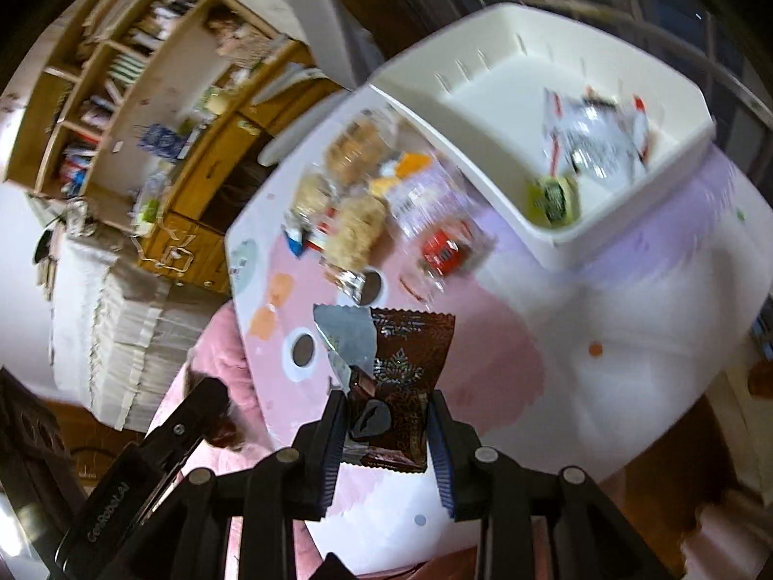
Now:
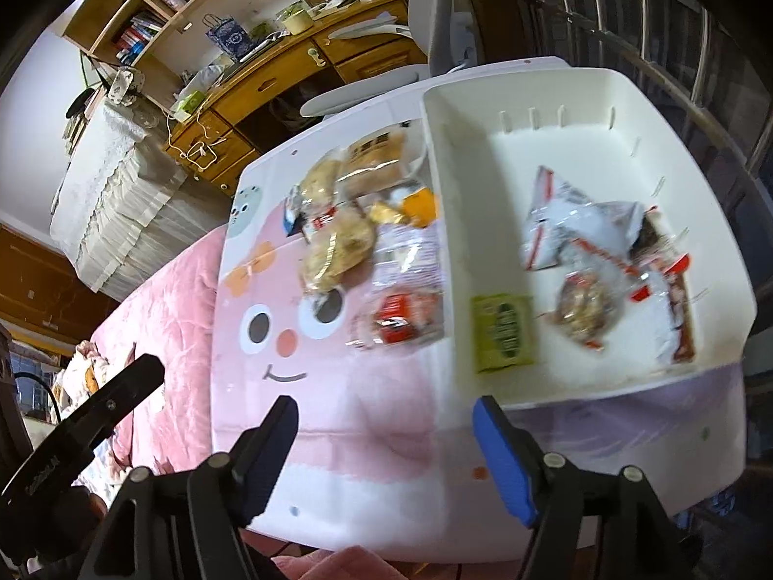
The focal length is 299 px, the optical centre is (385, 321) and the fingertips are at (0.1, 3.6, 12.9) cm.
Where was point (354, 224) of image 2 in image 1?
[360, 203]
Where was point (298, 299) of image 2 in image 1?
[334, 300]
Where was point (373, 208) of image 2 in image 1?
[369, 187]
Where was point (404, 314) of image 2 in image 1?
[449, 239]
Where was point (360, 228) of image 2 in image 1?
[368, 203]
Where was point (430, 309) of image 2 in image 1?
[466, 231]
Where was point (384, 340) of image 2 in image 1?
[440, 277]
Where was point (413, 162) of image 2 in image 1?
[388, 136]
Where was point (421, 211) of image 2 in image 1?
[416, 169]
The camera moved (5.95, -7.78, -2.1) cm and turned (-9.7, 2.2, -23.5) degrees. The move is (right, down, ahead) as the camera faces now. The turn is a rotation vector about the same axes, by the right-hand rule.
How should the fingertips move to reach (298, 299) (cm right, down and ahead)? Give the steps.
Same point in image 1: (334, 300)
Lens distortion: small
With the camera's turn undone = (334, 300) rotated by (9.7, -2.2, 23.5) degrees = (344, 227)
Parallax in y = 227 − 299 = -72 px
Pixels from centre = 227 − 321 = -94 px
Depth = (focal length × move down − pixels from centre × move ahead) / parallax = (299 × (-7.78) − (-94) × (-2.1)) / (-72) = (-2326.22 − 197.4) / (-72) = -2523.62 / (-72) = 35.1 cm
Right of the camera ≈ -10.5 cm
Down from the camera ≈ -2.7 cm
Offset = (right, down, depth) − fingertips = (-10.5, -2.7, 35.1) − (0.1, 3.6, 12.9) = (-10.6, -6.3, 22.2) cm
Between the fingers? no
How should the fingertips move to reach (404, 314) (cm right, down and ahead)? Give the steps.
Same point in image 1: (449, 239)
Lens distortion: small
With the camera's turn undone = (449, 239) rotated by (9.7, -2.2, 23.5) degrees = (480, 216)
Parallax in y = 216 − 314 = -98 px
Pixels from centre = 216 − 321 = -105 px
Depth = (focal length × move down − pixels from centre × move ahead) / parallax = (299 × (-7.78) − (-105) × (-2.1)) / (-98) = (-2326.22 − 220.5) / (-98) = -2546.72 / (-98) = 26.0 cm
Right of the camera = (x − centre x) × depth / focal length = (404 − 385) × 26.0 / 299 = 1.7 cm
Down from the camera = (y − centre y) × depth / focal length = (314 − 321) × 26.0 / 299 = -0.6 cm
Offset = (right, down, depth) − fingertips = (1.7, -0.6, 26.0) − (0.1, 3.6, 12.9) = (1.6, -4.2, 13.1) cm
Between the fingers? no
